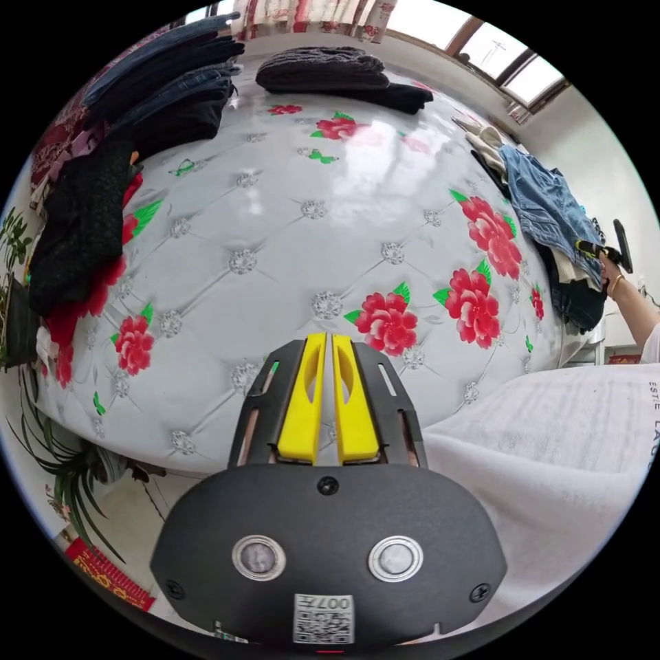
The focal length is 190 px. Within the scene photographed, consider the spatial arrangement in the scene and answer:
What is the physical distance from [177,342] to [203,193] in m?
0.204

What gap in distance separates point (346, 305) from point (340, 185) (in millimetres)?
178

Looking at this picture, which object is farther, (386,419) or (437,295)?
(437,295)

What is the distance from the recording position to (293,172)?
214 millimetres

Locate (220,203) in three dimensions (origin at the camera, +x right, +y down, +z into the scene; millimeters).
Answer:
(-148, -173, 192)

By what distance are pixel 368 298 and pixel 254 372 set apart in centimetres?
14.5

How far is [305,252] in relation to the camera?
205mm

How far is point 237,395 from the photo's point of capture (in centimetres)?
17.5

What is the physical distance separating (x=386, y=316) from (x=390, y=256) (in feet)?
0.256

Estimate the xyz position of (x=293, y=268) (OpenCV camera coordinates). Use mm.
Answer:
(-43, -73, 202)

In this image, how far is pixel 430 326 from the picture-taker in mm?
220

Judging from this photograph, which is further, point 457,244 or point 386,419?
point 457,244

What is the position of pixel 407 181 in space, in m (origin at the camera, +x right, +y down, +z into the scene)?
(0.123, -0.253, 0.245)

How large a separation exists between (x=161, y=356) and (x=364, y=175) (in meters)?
0.362

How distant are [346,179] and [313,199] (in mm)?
67

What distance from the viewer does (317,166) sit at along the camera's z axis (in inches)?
8.73

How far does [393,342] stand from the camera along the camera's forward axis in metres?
0.209

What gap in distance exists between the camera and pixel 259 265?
19.5cm

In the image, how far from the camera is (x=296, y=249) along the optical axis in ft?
0.669

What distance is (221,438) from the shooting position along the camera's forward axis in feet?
0.533
